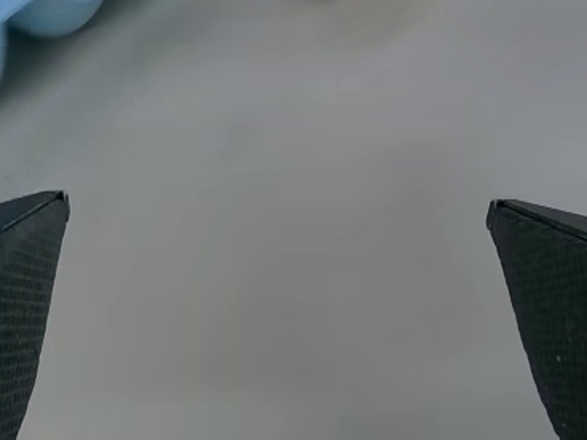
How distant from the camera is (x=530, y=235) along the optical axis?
93mm

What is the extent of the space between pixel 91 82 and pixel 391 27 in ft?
0.316

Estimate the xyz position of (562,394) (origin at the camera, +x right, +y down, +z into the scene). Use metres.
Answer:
(0.034, 0.022, 0.085)

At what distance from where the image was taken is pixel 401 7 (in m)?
0.201

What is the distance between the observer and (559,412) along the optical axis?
0.086 metres

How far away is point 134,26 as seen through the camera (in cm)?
21.0

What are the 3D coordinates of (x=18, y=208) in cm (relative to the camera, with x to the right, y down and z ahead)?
(-3.7, -0.2, 8.3)

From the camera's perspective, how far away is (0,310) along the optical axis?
0.071 meters

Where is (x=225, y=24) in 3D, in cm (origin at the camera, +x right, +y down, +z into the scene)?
(-2.3, -6.6, 20.6)

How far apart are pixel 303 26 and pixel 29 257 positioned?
0.469 feet

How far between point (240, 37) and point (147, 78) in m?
0.033

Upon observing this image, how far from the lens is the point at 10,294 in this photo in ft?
0.242

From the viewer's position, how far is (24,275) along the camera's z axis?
7.8cm

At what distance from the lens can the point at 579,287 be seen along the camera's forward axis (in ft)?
0.264

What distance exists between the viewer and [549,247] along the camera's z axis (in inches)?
3.46
